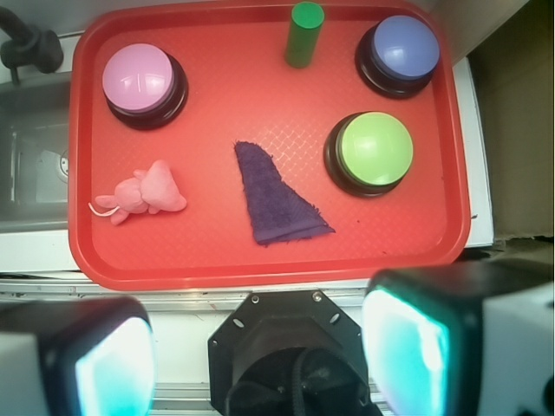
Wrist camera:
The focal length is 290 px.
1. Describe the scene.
A red tray holds three round push buttons, a green cylinder, a pink plush toy and a purple cloth. A grey sink with a dark faucet is to the left, and dark gripper parts with glowing cyan surfaces are at the bottom.
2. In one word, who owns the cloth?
Unknown
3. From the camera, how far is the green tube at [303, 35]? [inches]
10.1 inches.
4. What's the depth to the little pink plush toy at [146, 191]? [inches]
10.1 inches.
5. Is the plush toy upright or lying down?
Lying down
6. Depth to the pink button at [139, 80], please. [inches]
10.5 inches.
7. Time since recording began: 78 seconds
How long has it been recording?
78 seconds
